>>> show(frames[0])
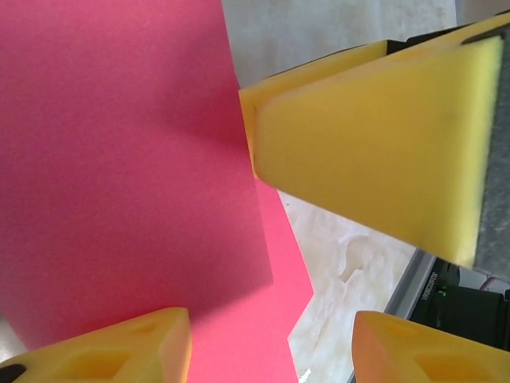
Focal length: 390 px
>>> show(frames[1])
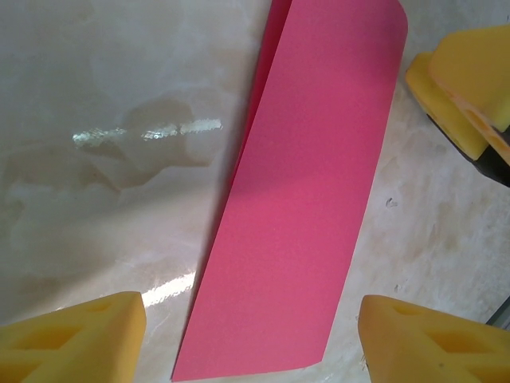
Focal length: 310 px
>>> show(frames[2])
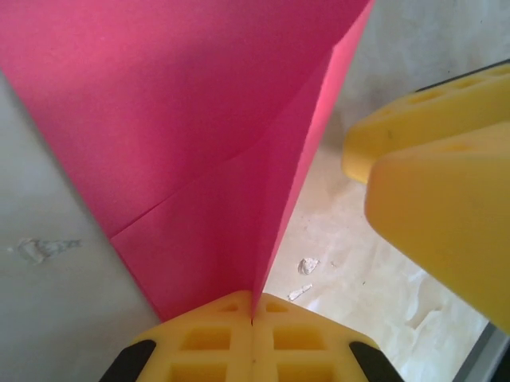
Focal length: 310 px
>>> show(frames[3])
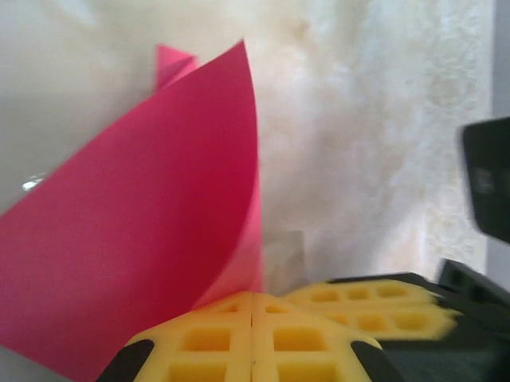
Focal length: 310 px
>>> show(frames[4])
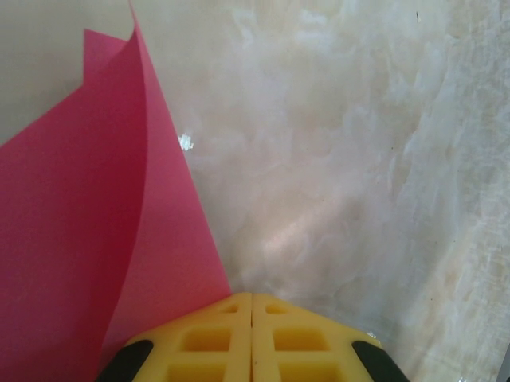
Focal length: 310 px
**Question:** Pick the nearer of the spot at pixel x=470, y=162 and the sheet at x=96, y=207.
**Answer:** The sheet at x=96, y=207.

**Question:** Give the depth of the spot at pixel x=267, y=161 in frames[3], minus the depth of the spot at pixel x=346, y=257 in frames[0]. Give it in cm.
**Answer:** -13.9 cm.

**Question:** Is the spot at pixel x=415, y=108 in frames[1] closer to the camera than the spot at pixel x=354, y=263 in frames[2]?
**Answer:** Nope.

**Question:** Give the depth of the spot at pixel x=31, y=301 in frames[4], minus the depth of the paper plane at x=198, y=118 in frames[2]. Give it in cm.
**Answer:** -2.5 cm.

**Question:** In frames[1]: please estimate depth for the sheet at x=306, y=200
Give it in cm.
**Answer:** 15.9 cm.

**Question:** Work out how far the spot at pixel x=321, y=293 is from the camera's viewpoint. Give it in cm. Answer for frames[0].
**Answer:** 23.1 cm.

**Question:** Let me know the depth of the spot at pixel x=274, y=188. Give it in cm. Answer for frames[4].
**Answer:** 10.1 cm.

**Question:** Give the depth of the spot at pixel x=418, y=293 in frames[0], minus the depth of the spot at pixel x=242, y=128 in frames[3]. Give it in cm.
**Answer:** 28.3 cm.

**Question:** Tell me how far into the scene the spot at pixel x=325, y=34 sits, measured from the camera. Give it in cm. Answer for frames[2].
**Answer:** 10.7 cm.

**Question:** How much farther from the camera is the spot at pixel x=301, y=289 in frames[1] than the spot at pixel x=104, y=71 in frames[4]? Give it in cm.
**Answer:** 10.4 cm.

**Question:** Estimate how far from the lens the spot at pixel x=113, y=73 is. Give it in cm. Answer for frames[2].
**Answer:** 7.2 cm.

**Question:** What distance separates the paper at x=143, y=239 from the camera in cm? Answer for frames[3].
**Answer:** 8.0 cm.

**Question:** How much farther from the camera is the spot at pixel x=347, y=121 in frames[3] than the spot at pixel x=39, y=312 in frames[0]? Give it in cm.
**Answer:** 7.0 cm.

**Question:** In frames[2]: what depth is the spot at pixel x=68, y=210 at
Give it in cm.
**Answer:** 7.0 cm.

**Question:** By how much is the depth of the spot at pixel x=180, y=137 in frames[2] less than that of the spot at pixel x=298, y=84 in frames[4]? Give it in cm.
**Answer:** 2.2 cm.

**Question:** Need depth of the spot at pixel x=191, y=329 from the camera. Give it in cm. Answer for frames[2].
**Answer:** 7.0 cm.

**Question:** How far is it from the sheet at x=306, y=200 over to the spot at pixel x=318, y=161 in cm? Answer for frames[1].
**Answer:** 2.0 cm.

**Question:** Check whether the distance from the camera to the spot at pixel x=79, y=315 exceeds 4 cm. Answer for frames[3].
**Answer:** Yep.

